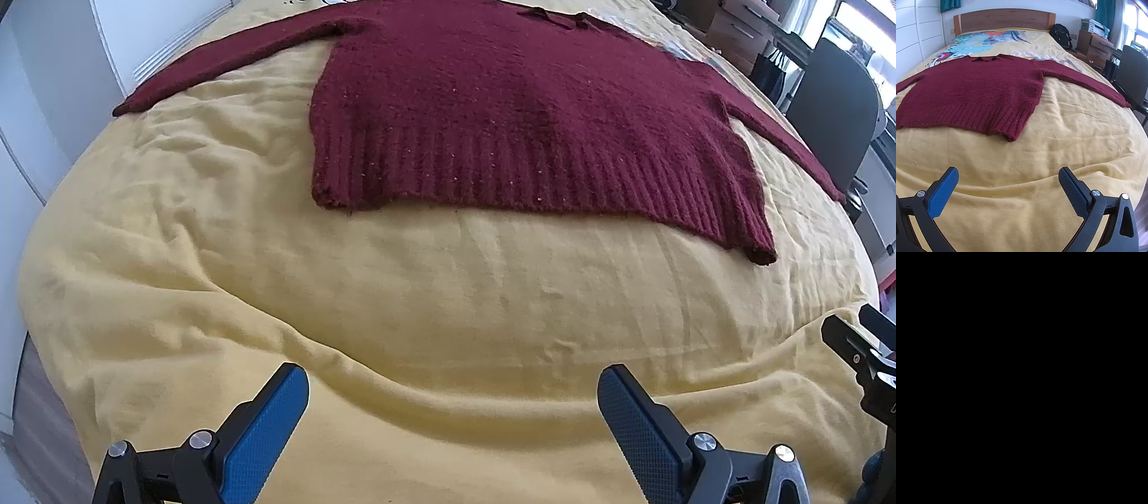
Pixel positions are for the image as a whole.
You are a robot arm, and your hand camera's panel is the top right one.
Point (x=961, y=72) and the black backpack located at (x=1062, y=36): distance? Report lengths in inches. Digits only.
66.1
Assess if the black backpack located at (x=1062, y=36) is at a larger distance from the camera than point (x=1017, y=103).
Yes
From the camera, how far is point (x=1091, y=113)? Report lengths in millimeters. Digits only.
301
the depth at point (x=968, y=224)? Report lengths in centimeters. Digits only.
12.8
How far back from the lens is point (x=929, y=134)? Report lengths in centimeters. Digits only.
21.2
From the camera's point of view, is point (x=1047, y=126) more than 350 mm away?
No
